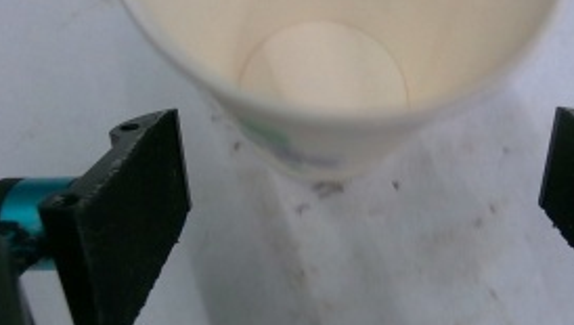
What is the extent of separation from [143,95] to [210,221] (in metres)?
0.046

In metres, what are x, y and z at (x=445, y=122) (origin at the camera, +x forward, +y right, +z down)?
(0.142, 0.051, -0.013)

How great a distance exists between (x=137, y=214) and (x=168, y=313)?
0.059 m

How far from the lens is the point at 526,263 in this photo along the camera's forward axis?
0.130 m

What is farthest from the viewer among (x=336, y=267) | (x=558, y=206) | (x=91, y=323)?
(x=336, y=267)

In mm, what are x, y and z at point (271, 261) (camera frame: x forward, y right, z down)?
(133, -4, 28)

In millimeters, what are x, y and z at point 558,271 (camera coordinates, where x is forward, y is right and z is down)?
(129, 81, 33)

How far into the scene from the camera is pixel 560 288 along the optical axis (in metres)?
0.128

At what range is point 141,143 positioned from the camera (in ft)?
0.278

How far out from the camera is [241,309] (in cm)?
13.0

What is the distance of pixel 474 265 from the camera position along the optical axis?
131 mm

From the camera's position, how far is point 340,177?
0.450 feet

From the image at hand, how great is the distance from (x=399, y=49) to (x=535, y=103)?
0.049 m

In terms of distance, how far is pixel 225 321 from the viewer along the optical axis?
12.9 cm

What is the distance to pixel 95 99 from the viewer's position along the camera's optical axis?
0.483 ft

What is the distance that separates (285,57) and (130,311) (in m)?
0.095

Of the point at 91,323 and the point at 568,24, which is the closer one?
the point at 91,323

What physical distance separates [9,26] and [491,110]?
159 mm

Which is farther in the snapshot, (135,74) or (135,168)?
(135,74)

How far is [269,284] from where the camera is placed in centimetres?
13.1

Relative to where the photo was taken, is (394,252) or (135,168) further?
(394,252)

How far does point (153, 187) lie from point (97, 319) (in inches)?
0.99

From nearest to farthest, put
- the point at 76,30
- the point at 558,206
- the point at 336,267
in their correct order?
the point at 558,206 → the point at 336,267 → the point at 76,30
